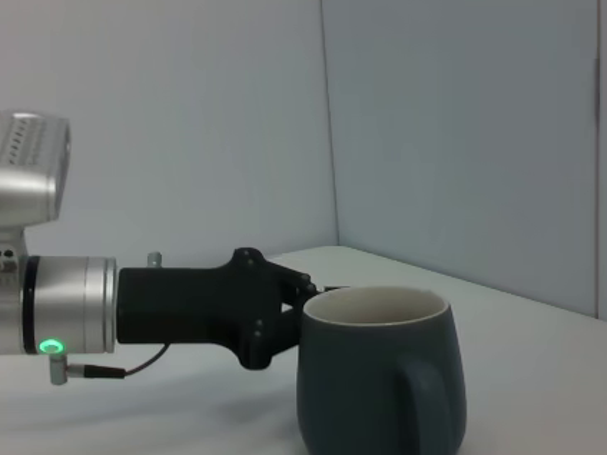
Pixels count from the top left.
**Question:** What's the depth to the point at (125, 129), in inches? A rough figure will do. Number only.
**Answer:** 36

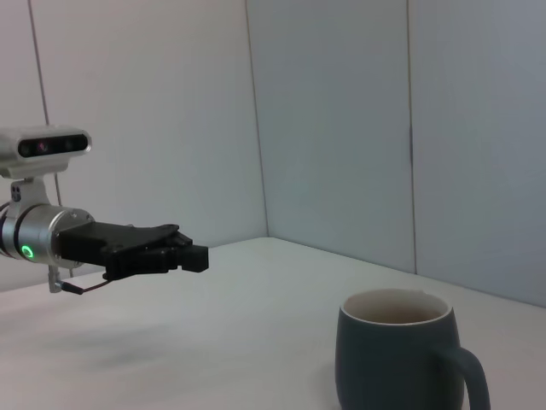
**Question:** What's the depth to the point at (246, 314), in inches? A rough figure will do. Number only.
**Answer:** 25

